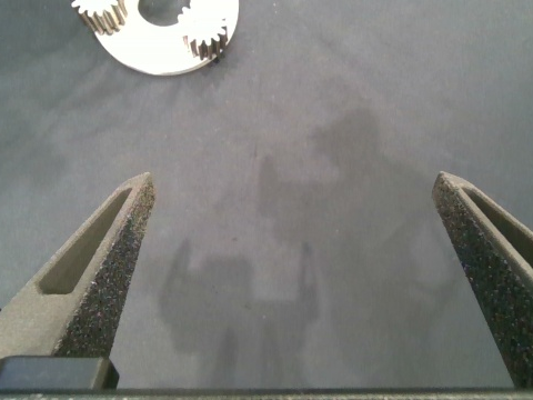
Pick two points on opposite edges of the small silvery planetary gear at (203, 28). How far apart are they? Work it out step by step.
Physical span ≈ 3.9 cm
Edges: (183, 34), (226, 23)
Apparent span = √((226 - 183)² + (34 - 23)²) = 44 px
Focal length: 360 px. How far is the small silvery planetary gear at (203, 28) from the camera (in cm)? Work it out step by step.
Depth = focal length × physical span / apparent span = 360 × 3.9 / 44 = 31.9 cm
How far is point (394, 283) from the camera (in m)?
0.321
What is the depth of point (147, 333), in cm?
29.9
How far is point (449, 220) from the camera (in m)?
0.116
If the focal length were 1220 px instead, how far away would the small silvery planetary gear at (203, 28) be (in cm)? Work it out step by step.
Depth = focal length × physical span / apparent span = 1220 × 3.9 / 44 = 108.1 cm
